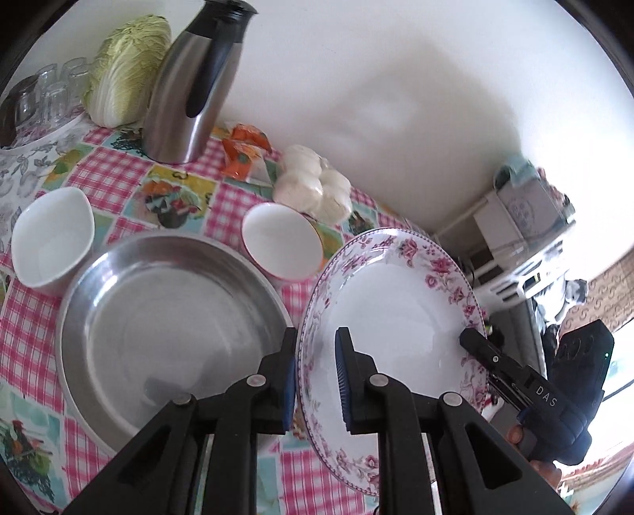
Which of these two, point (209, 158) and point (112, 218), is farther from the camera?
point (209, 158)

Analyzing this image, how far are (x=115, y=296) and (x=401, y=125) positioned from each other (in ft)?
2.048

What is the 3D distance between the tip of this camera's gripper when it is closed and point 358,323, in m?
0.034

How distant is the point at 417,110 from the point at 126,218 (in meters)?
0.608

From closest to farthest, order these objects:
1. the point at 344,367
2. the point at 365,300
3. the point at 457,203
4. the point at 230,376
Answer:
the point at 344,367
the point at 365,300
the point at 230,376
the point at 457,203

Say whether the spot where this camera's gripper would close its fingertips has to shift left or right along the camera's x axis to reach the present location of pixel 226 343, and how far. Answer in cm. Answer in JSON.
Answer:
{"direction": "left", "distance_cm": 9.2}

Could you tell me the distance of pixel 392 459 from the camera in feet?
0.151

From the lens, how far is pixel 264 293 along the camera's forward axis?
25.0 centimetres

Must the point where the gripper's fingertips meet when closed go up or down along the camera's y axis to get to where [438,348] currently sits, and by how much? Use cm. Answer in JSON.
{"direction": "down", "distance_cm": 2.9}

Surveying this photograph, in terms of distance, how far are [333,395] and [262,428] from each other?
0.071m

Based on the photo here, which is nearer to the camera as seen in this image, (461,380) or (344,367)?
(344,367)

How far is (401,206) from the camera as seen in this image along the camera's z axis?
713 mm

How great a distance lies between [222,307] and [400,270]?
17.9 cm

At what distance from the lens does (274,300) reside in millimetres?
250

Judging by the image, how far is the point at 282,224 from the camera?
0.336 meters

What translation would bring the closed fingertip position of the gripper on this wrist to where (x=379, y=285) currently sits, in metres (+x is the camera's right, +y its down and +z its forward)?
(0.045, -0.026, 0.039)

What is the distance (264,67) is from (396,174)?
1.432 feet

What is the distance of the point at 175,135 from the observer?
0.280m

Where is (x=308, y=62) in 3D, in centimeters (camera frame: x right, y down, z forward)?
(-1.6, -41.6, 34.9)

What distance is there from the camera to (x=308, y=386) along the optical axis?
11.1 centimetres

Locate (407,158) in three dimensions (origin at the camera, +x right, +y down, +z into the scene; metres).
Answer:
(0.240, -0.302, 0.561)

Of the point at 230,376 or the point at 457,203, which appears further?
the point at 457,203

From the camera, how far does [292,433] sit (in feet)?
0.792

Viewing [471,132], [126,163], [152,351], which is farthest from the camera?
[471,132]

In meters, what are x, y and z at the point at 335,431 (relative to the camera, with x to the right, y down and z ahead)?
(0.011, 0.090, 0.117)

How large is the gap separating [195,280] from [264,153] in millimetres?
297

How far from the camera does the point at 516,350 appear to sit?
66.8 cm
